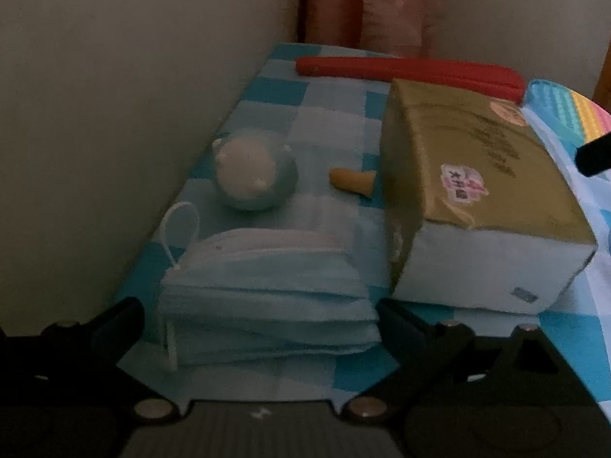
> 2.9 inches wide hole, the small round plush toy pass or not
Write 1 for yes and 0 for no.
1
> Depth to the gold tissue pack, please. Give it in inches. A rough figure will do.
Approximately 5 inches.
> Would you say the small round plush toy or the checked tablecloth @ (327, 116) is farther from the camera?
I think the checked tablecloth.
